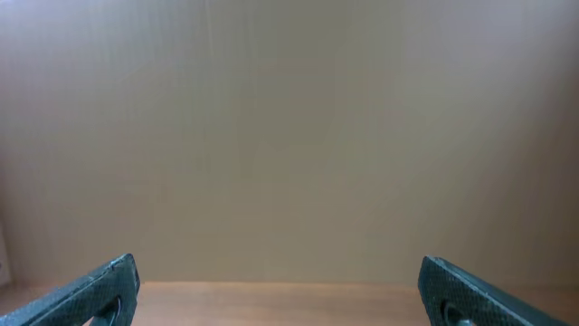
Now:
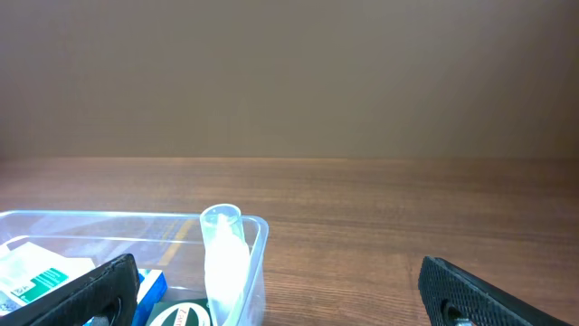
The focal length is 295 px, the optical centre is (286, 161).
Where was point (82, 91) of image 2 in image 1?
[122, 223]
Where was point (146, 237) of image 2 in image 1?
out of view
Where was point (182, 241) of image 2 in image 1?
out of view
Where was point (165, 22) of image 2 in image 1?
[200, 168]
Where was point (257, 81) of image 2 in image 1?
[277, 215]
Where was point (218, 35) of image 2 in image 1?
[244, 178]
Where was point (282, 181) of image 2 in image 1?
[304, 314]
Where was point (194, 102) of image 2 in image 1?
[221, 233]
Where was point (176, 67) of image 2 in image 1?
[207, 203]
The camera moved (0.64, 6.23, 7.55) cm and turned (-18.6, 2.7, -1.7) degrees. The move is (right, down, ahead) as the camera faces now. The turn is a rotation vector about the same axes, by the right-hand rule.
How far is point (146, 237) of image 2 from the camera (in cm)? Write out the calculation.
Match in image 1: out of view, so can't triangulate
Depth: about 31.2 cm
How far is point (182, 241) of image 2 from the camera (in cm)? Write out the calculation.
Match in image 1: out of view, so can't triangulate
Depth: about 31.1 cm
